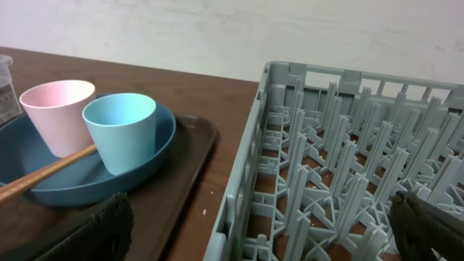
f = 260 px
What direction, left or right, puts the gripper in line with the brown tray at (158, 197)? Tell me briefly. My answer: left.
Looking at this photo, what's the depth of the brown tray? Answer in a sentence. It's roughly 30 cm from the lens.
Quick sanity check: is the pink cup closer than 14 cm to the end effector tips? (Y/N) N
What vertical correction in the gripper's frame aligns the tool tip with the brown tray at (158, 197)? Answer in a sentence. The gripper should go 14 cm down.
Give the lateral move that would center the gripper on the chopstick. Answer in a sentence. It's 21 cm left.
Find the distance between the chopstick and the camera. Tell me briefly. About 23 cm from the camera.
